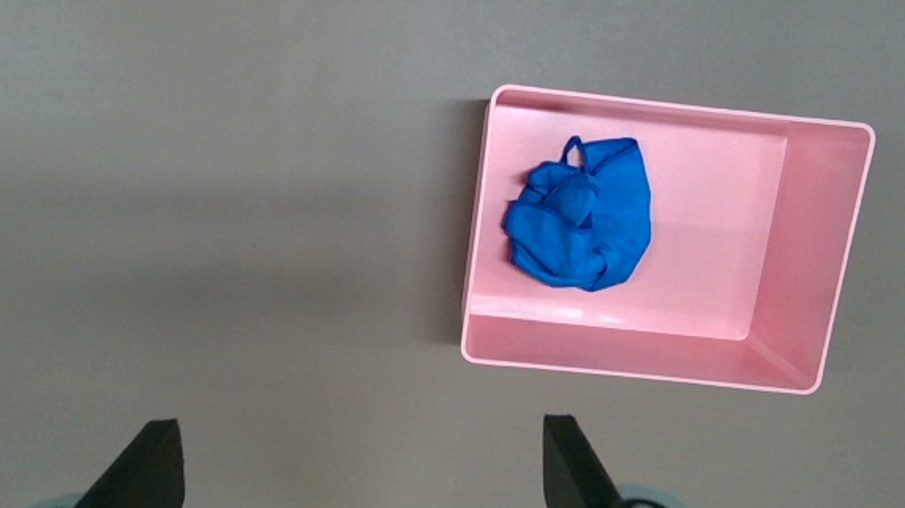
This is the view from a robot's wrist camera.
Wider than 300 millimeters? I mean the cloth @ (577, 226). Yes or no?
No.
Measure how far the pink bin @ (727, 302) and the cloth @ (577, 226) are from each other.
199 millimeters.
